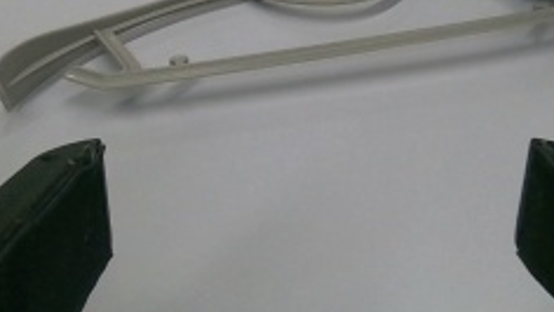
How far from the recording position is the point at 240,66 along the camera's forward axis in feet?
0.946

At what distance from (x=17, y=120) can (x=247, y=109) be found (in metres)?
0.120

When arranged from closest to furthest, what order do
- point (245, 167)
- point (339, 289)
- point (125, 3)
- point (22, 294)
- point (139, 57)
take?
point (22, 294) → point (339, 289) → point (245, 167) → point (139, 57) → point (125, 3)

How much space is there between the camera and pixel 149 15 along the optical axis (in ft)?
1.045

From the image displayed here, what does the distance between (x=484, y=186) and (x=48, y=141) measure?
0.217 m

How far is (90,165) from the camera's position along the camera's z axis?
0.088 meters

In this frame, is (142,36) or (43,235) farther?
(142,36)

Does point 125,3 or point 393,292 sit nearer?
point 393,292

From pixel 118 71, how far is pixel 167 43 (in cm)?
3.7

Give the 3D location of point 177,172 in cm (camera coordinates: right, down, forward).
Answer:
(-4.8, 0.8, 24.5)

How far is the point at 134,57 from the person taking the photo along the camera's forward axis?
29.6 centimetres

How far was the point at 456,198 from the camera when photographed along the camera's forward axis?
0.246m

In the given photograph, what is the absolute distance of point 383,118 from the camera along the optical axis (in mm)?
276

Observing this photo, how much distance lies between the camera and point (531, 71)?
30.9 centimetres

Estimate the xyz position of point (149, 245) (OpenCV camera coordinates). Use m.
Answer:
(-0.055, 0.038, 0.220)

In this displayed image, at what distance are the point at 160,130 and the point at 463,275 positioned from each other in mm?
159

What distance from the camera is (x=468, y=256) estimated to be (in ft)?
0.743

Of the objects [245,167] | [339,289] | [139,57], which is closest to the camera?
[339,289]

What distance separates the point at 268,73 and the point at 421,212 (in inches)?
4.56

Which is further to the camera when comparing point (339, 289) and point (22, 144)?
point (22, 144)

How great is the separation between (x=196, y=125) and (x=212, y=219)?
58 mm

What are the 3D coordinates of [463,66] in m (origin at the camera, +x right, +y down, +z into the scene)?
(0.112, -0.054, 0.307)

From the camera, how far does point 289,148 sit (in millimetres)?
259
